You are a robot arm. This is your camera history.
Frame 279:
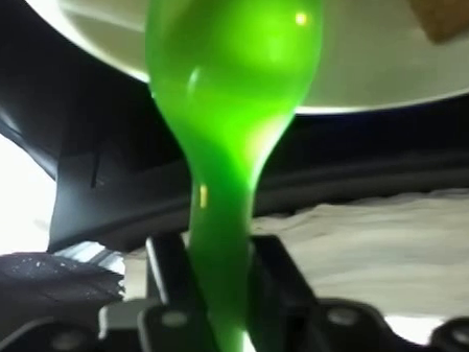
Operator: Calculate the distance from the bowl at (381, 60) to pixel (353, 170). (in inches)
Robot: 3.9
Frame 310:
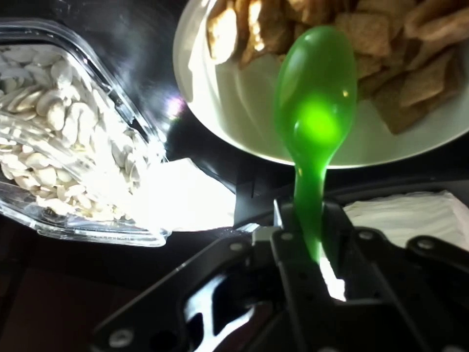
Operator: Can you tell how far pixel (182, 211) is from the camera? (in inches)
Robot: 16.7
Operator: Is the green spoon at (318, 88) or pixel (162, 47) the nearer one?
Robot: green spoon at (318, 88)
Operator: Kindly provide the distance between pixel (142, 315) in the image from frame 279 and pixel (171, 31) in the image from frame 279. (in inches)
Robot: 2.1
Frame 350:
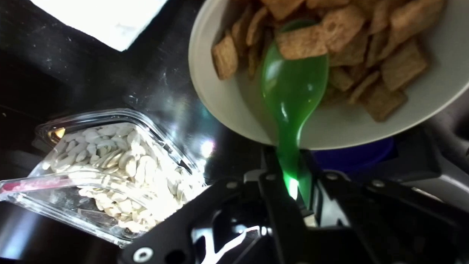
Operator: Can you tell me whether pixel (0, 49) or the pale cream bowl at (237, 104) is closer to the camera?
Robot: pale cream bowl at (237, 104)
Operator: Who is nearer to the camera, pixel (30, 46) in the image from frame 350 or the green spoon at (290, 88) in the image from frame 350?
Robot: green spoon at (290, 88) in the image from frame 350
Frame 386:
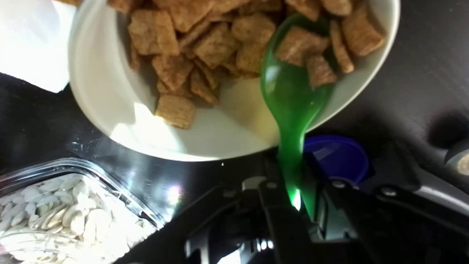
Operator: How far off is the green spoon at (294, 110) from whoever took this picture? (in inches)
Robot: 5.8
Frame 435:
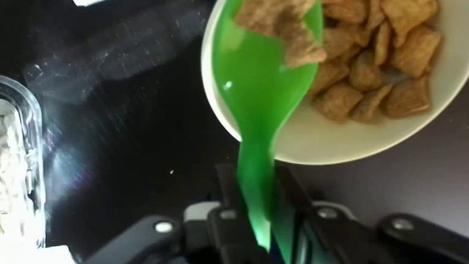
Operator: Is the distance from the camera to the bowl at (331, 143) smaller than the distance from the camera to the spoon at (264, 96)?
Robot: Nope
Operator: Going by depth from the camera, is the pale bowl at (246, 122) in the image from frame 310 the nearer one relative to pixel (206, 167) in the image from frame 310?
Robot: Yep
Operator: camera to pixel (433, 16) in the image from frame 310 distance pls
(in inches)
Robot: 4.6
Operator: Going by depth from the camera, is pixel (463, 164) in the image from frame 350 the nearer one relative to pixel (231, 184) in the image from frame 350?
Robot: Nope
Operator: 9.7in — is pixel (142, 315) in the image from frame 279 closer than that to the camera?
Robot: Yep
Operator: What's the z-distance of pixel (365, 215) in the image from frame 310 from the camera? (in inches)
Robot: 10.6
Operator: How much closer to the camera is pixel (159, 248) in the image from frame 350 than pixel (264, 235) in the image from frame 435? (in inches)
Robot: 2.7
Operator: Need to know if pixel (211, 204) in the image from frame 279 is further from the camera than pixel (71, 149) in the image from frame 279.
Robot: Nope
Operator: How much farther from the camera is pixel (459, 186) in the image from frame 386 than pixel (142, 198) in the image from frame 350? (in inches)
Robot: 1.5
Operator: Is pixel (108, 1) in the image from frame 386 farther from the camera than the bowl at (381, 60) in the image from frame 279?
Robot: Nope
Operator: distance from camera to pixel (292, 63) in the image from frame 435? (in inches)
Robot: 5.5
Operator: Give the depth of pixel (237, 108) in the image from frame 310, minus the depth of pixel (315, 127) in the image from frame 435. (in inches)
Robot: -3.2
